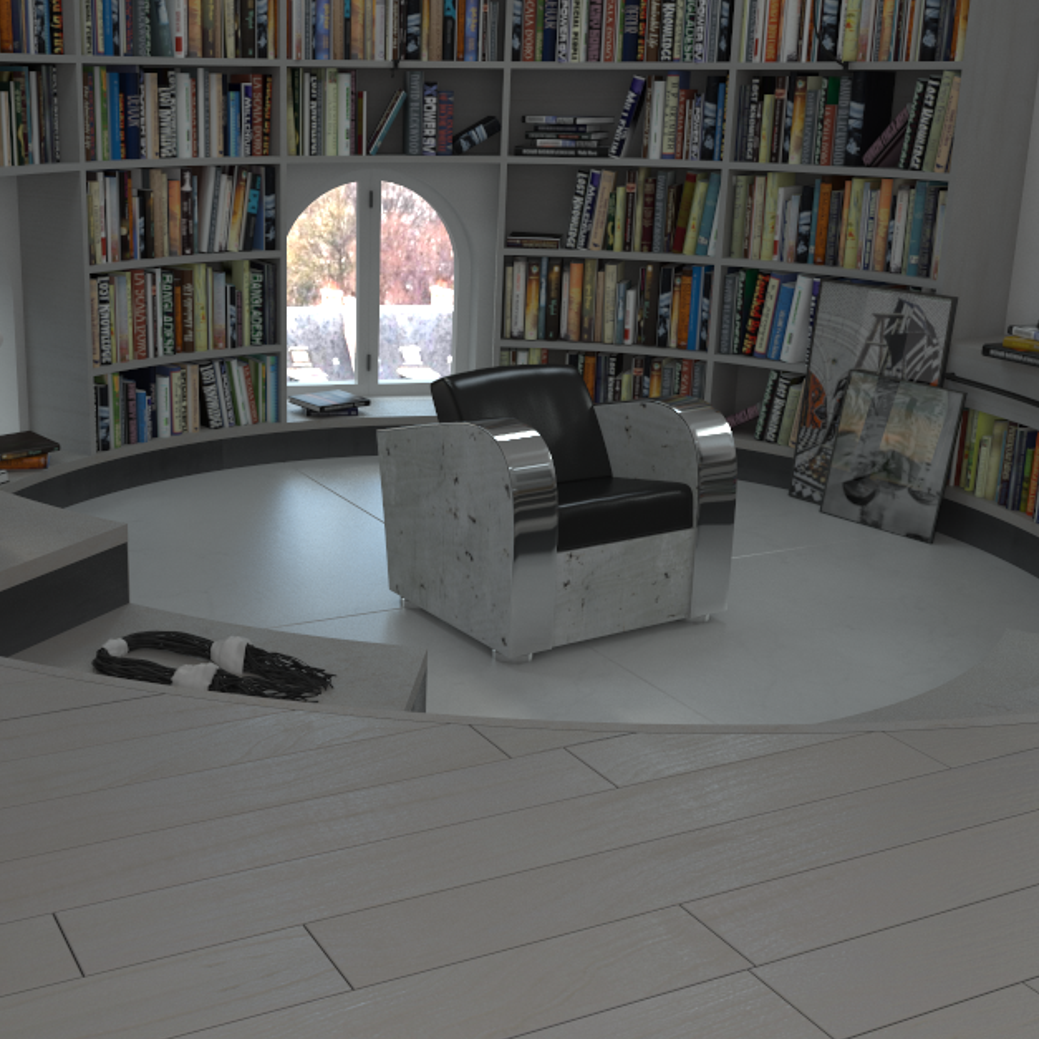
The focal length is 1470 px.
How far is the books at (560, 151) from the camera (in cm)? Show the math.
Edges: (514, 151), (607, 151)
Real size ≈ 39.7 cm
Apparent size = 607 - 514 = 93 px
Depth = focal length × real size / apparent size = 1470 × 39.7 / 93 = 627.5 cm
